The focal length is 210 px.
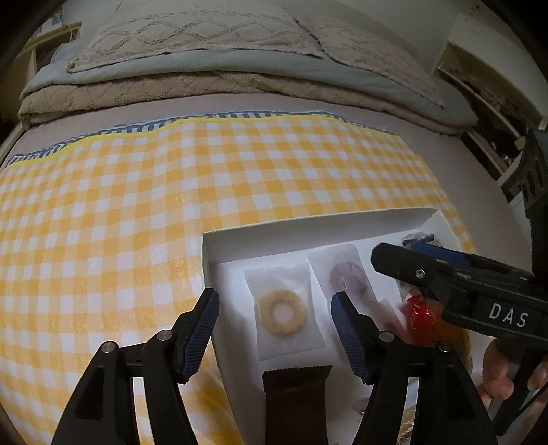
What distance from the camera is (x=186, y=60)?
1.124 feet

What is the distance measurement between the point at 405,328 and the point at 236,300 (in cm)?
20.0

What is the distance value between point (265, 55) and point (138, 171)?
16.89 inches

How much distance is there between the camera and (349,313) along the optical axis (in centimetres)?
9.0

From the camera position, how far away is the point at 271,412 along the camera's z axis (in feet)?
0.47

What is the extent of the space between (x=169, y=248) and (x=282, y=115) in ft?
1.04

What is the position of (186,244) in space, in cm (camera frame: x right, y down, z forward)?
(-8.1, 0.8, 21.1)

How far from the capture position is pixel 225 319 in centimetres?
18.2

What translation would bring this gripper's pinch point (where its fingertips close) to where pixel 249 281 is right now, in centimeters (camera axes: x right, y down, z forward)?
(-1.5, 0.7, 6.9)

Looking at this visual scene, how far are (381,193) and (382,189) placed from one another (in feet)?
0.04

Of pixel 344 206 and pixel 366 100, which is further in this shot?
pixel 366 100

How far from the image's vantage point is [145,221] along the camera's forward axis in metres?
0.21

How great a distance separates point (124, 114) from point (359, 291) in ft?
1.69

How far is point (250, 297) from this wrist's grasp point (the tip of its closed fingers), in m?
0.07

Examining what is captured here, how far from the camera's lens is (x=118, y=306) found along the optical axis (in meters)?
0.16

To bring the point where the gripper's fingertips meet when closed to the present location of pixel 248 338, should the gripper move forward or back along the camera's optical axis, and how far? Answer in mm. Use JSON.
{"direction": "forward", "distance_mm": 47}

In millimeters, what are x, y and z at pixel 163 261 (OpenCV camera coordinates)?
(-101, 24, 197)

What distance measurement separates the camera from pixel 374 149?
0.38m

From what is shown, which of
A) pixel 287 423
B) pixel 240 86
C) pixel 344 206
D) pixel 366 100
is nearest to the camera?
pixel 287 423

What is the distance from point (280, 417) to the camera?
141 mm

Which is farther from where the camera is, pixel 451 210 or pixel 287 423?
pixel 451 210

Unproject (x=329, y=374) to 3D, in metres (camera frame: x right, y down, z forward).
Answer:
(0.060, 0.130, 0.170)

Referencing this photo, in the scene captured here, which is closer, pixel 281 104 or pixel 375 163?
pixel 375 163

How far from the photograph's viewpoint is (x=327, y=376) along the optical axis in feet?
0.54

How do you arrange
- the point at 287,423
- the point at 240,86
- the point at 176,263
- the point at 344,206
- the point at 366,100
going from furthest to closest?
the point at 366,100
the point at 240,86
the point at 344,206
the point at 176,263
the point at 287,423

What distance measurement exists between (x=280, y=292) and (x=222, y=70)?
1.603 feet

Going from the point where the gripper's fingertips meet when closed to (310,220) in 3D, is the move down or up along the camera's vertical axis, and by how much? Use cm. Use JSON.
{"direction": "up", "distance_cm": 4.9}
